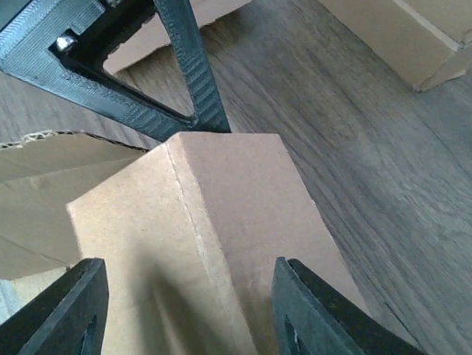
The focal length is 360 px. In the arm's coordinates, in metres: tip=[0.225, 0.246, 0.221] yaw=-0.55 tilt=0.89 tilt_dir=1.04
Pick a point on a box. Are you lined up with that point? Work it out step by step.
Box: at (190, 219)
Where the gripper would land, going straight down: (189, 279)
Gap right in the image ≈ 0.000 m
Gap up in the image ≈ 0.015 m
Image right, in the arm's axes = (cos(yaw), sin(yaw)) = (cos(-0.55), sin(-0.55)) = (0.853, -0.523)
Image up, in the arm's axes = (-sin(yaw), cos(yaw)) = (0.523, 0.853)
Move = gap right × image right + gap up × image up = 0.000 × (0.853, -0.523) + 0.015 × (0.523, 0.853) = (0.008, 0.013) m
Goal = tip + move = (0.225, 0.246) + (0.008, 0.013) = (0.233, 0.259) m
Distance to move = √(0.008² + 0.013²) = 0.015 m
Lined up (within 0.02 m)? 0.015 < 0.02, so yes
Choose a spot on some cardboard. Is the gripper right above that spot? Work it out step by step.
Cardboard: at (425, 57)
Where the gripper would land, going straight down: (189, 279)
Gap right in the image ≈ 0.211 m
Gap up in the image ≈ 0.208 m
Image right, in the arm's axes = (cos(yaw), sin(yaw)) = (cos(-0.55), sin(-0.55)) = (0.853, -0.523)
Image up, in the arm's axes = (-sin(yaw), cos(yaw)) = (0.523, 0.853)
Move = gap right × image right + gap up × image up = 0.211 × (0.853, -0.523) + 0.208 × (0.523, 0.853) = (0.289, 0.067) m
Goal = tip + move = (0.225, 0.246) + (0.289, 0.067) = (0.514, 0.313) m
Distance to move = √(0.289² + 0.067²) = 0.297 m
Lined up (within 0.02 m)? 0.297 ≥ 0.02, so no
